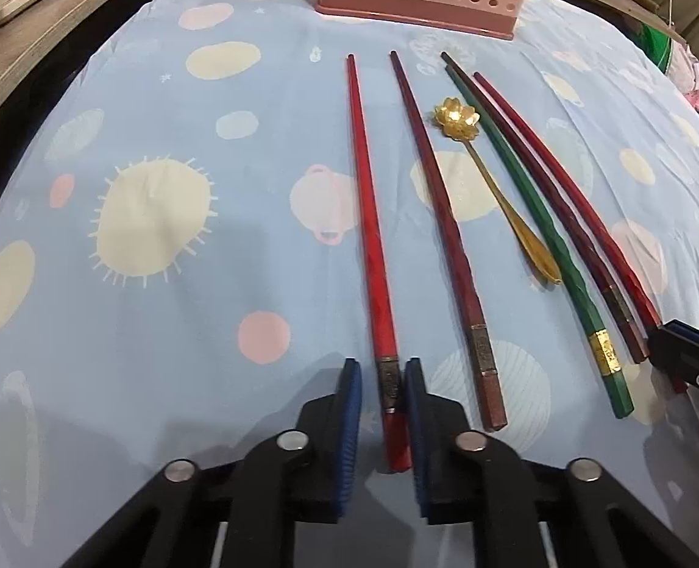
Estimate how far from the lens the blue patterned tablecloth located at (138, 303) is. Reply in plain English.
In this image, the depth of the blue patterned tablecloth located at (138, 303) is roughly 5.2 inches.
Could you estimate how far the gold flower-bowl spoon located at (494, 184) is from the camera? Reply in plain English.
The gold flower-bowl spoon located at (494, 184) appears at a camera distance of 6.8 inches.
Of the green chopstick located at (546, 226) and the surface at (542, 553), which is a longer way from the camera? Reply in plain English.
In terms of distance to the camera, between the green chopstick located at (546, 226) and the surface at (542, 553) the larger belongs to the green chopstick located at (546, 226).
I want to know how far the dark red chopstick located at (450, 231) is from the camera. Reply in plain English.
Relative to the camera, the dark red chopstick located at (450, 231) sits at a depth of 6.1 inches.
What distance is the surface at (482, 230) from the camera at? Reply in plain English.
Looking through the camera, the surface at (482, 230) is about 6.3 inches away.
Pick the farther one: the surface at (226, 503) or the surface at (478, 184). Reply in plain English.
Of the two, the surface at (226, 503) and the surface at (478, 184), the farther is the surface at (478, 184).
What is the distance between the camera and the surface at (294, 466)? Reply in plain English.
Measured from the camera, the surface at (294, 466) is 2.9 inches away.
